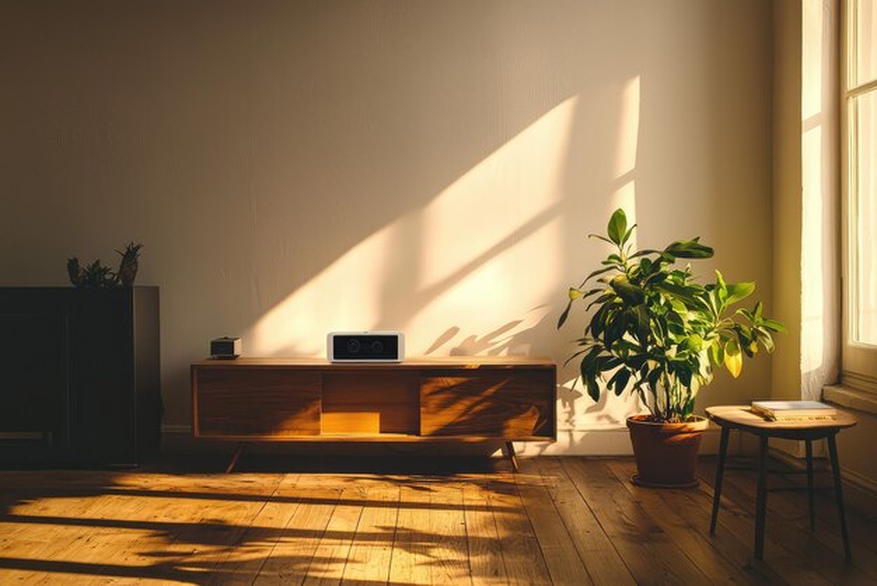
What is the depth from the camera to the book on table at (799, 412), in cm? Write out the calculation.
Edges: (751, 411), (837, 411)
True span across the line of sight ≈ 27.1 cm
Span in pixels = 837 - 751 = 86 px
Focal length ≈ 890 px
Depth = focal length · true span / span in pixels = 890 · 27.1 / 86 = 280.5 cm
